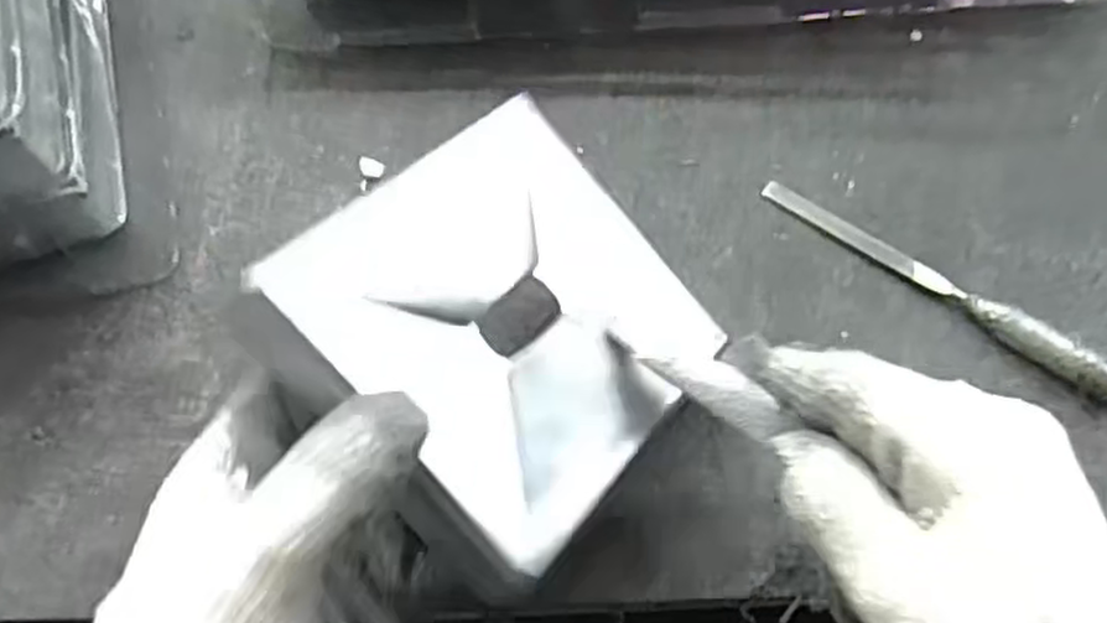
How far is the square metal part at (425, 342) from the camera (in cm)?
32.3
